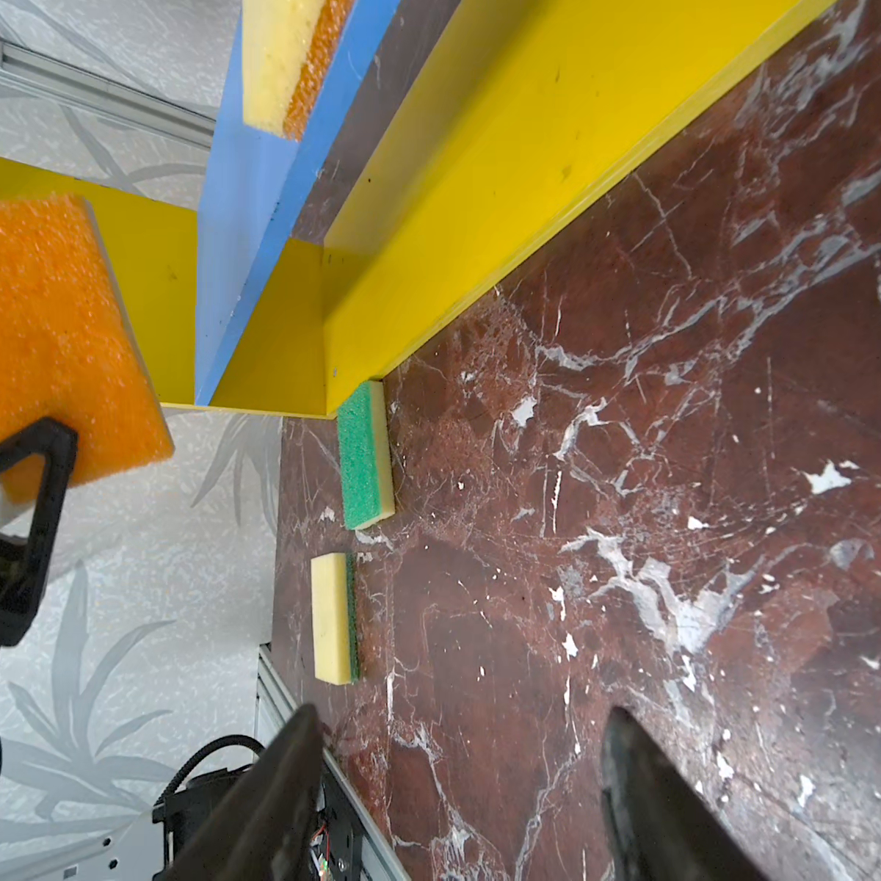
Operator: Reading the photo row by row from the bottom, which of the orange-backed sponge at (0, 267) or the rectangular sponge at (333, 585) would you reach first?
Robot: The rectangular sponge.
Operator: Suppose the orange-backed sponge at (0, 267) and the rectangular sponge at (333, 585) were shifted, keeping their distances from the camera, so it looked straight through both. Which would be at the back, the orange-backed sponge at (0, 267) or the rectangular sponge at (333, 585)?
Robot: The rectangular sponge.
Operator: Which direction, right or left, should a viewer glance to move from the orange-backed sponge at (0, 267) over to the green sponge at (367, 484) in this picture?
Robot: Right.
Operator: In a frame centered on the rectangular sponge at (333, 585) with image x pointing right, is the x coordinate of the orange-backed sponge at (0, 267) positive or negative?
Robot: Negative.
